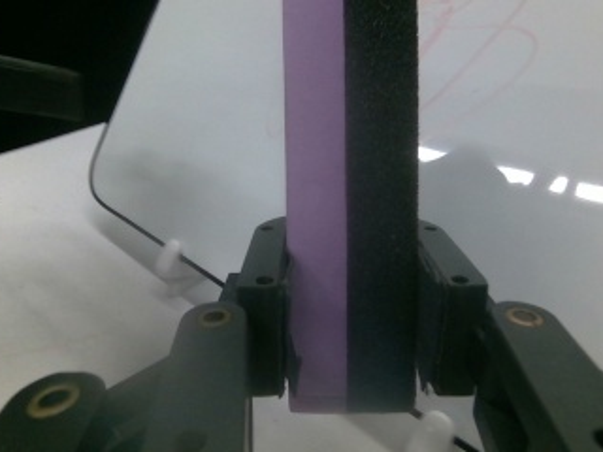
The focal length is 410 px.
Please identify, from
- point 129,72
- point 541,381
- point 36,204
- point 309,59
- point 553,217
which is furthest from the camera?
point 36,204

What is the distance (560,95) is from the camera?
0.150 m

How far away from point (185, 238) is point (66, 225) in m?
0.140

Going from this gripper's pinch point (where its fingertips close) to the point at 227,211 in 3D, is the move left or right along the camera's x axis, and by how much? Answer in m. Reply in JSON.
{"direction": "left", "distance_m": 0.052}

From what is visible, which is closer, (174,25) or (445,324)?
(445,324)

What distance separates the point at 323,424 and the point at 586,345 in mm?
109

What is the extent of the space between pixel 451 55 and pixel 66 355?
0.791ft

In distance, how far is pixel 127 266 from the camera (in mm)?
276

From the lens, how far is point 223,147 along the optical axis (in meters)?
0.238

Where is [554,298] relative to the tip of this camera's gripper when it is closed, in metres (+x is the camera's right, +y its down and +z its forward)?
(0.076, 0.016, 0.026)

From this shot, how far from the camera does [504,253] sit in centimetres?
14.9

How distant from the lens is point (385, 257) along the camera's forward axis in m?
0.074

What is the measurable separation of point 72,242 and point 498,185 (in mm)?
285

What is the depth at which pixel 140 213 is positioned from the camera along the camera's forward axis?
26.8 centimetres

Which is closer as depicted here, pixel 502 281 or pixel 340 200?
pixel 340 200

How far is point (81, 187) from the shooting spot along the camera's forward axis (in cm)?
36.8

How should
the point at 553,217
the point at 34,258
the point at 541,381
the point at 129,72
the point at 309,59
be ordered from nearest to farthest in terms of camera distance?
the point at 541,381 < the point at 309,59 < the point at 553,217 < the point at 34,258 < the point at 129,72

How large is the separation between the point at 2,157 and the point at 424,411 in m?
0.477

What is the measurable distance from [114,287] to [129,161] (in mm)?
88

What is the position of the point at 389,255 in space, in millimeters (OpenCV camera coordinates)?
(16, 5, 74)

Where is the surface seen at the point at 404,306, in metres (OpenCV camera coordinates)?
(0.019, 0.015, 0.077)

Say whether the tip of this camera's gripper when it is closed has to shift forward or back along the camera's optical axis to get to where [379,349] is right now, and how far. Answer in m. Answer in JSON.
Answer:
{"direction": "back", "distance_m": 0.034}

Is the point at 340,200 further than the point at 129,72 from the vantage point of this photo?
No

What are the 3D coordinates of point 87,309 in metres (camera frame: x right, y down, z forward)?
(-0.127, 0.050, 0.245)

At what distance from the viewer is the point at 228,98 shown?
9.59 inches

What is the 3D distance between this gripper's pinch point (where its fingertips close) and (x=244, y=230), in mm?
113

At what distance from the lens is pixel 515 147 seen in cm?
15.4
